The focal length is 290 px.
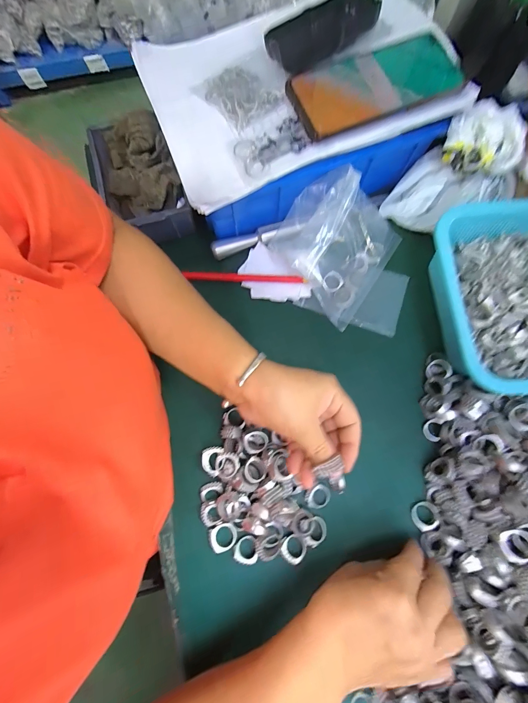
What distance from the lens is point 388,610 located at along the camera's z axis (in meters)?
0.205

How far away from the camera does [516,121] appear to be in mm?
289

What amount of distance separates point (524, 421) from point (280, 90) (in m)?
0.401

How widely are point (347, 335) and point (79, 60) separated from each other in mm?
2043

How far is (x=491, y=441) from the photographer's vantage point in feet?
0.884

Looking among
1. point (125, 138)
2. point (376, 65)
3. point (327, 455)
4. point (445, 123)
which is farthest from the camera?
point (125, 138)

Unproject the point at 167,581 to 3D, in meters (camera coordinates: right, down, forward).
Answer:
(-0.093, 0.222, 0.278)

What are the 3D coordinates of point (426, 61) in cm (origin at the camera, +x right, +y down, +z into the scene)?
(15.5, -27.6, 27.5)

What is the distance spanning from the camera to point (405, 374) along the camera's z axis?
32.9 cm

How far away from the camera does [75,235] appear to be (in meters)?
0.191

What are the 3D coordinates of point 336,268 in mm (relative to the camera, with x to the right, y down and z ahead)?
(86, -99, 344)

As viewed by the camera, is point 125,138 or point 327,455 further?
point 125,138

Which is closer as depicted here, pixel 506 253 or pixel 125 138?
pixel 506 253

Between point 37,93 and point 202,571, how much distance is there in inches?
91.13

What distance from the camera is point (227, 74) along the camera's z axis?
0.296 m

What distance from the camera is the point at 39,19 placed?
131.0 cm

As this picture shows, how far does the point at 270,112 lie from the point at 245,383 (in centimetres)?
26.8

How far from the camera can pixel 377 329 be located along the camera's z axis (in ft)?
1.124

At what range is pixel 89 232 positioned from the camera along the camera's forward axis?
0.201 meters

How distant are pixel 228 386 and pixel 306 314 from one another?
0.153 metres

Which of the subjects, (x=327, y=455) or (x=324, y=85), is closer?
(x=327, y=455)

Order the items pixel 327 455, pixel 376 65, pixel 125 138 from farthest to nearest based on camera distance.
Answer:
pixel 125 138
pixel 376 65
pixel 327 455

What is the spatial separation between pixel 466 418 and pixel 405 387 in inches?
2.48
